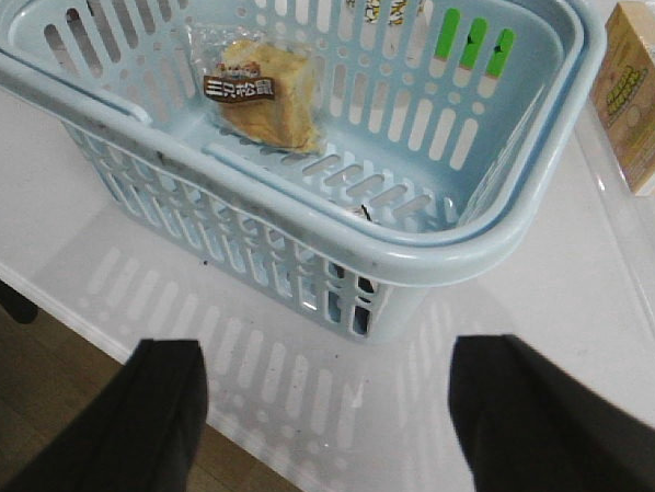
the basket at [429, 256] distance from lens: 21.8 cm
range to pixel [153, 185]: 34.5 cm
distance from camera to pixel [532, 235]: 45.2 cm
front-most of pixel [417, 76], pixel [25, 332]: Pixel [417, 76]
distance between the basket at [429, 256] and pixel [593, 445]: 14.5 cm
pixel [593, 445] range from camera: 7.4 cm
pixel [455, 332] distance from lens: 40.2 cm
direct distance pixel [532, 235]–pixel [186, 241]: 28.0 cm
